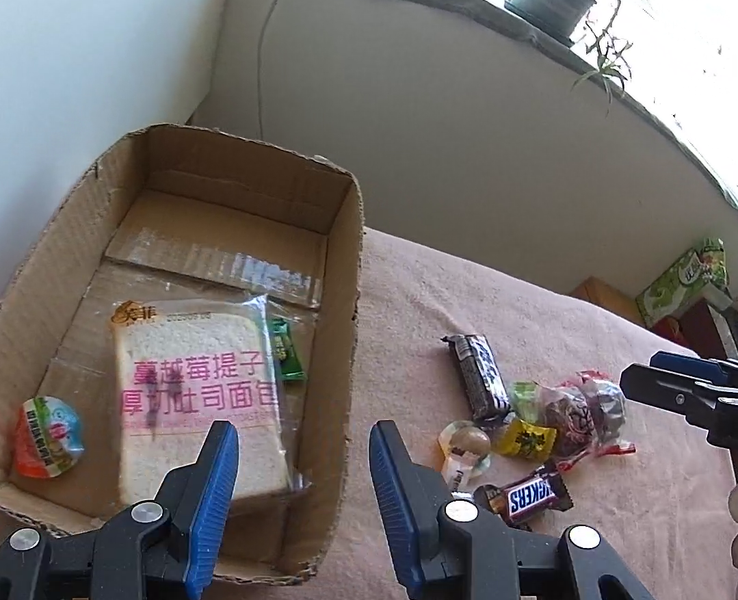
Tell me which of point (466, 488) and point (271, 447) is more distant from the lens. point (466, 488)
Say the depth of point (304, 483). 175 mm
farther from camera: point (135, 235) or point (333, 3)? point (333, 3)
